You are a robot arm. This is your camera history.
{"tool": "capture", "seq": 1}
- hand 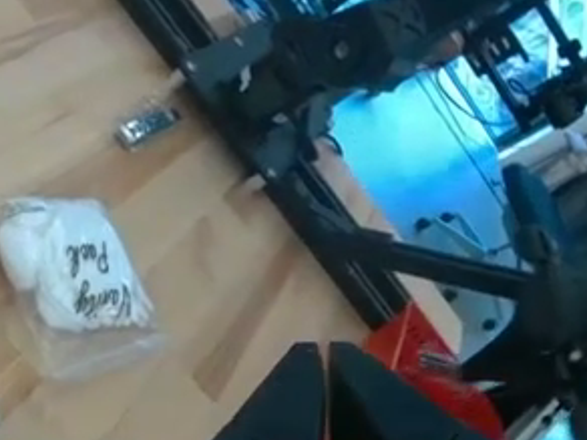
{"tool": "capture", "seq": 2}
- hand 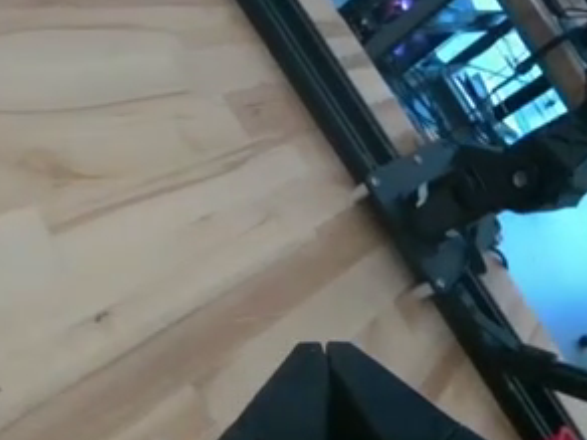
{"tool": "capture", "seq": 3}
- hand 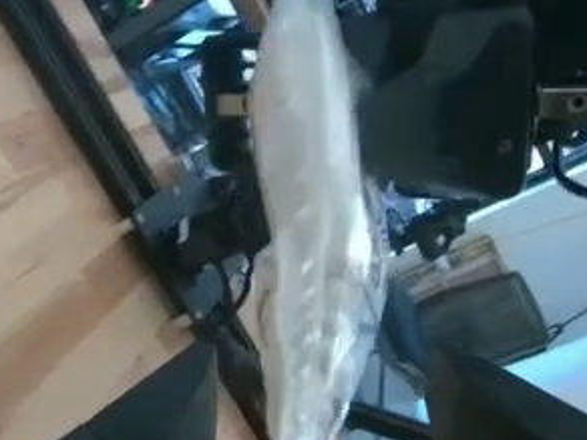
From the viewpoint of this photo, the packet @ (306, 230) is fourteen centimetres away.
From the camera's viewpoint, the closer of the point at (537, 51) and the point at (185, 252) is the point at (537, 51).
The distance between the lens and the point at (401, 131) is nineteen centimetres.
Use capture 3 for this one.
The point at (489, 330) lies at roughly three hundred fifty-one centimetres from the camera.
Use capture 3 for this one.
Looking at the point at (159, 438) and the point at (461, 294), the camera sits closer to the point at (159, 438).
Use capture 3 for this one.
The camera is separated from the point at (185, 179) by seventy-three centimetres.
